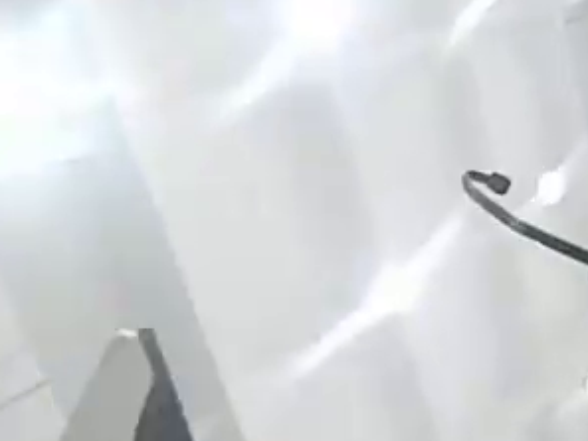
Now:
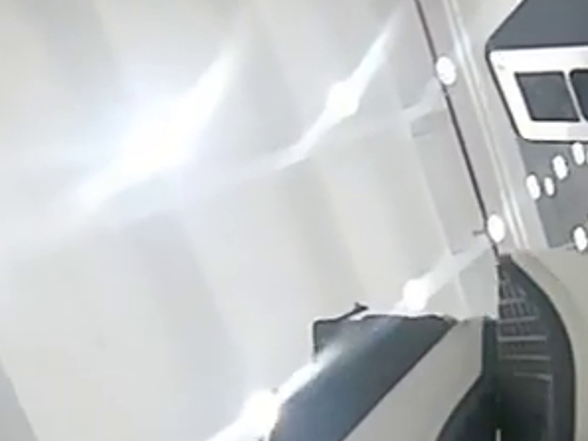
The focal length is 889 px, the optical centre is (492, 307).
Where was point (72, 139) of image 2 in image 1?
[233, 4]
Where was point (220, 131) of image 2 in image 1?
[374, 5]
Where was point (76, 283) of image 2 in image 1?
[229, 147]
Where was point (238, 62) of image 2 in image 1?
out of view
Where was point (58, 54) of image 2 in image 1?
out of view
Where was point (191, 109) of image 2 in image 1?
out of view
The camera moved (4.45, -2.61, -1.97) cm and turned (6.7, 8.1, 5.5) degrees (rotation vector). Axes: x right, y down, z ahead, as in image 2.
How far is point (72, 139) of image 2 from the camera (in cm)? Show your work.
Match in image 1: (233, 4)
Lens distortion: too large to triangulate
Depth by eye ~ 478.8 cm
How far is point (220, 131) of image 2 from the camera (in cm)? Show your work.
Match in image 1: (374, 5)
Lens distortion: small
Without the rotation = (374, 5) rotated by (-6.7, -8.1, -5.5) degrees = (225, 128)
Disparity in x = 225 - 220 = 5 px, too small to triangulate
Depth by eye ~ 550.9 cm
